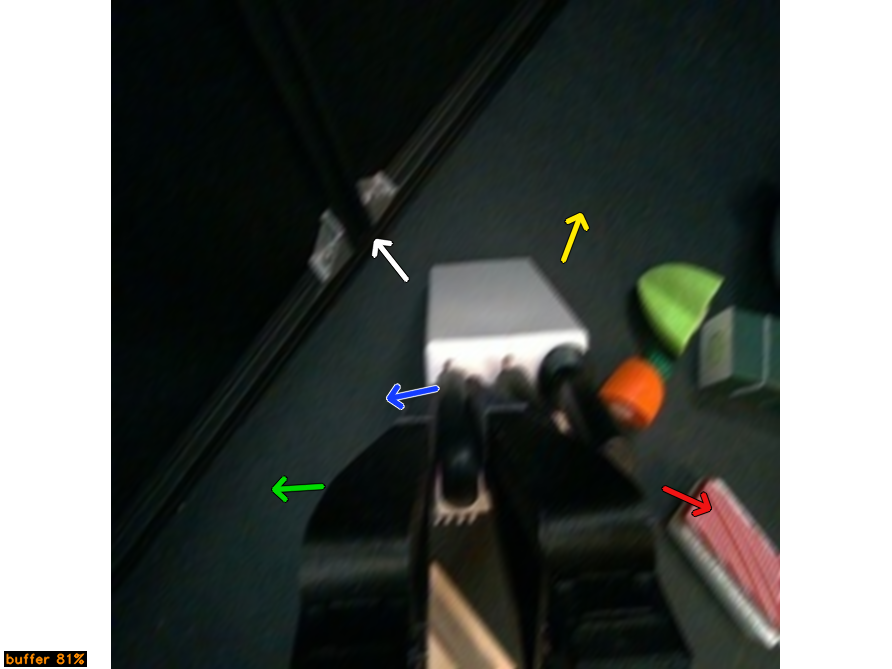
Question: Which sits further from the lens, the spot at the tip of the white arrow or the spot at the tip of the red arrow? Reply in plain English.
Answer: Looks like the spot at the tip of the white arrow.

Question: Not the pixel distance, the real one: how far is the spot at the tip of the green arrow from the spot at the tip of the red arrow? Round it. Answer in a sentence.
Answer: It comes to 12 inches.

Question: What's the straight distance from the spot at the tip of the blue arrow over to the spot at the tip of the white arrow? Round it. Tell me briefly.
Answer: 4 inches or so.

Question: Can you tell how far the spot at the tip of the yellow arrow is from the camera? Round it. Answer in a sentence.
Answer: The camera is 13 inches from the spot at the tip of the yellow arrow.

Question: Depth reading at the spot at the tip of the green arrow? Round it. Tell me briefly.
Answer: Roughly 12 inches.

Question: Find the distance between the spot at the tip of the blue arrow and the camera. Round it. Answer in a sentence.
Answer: I'd say 13 inches.

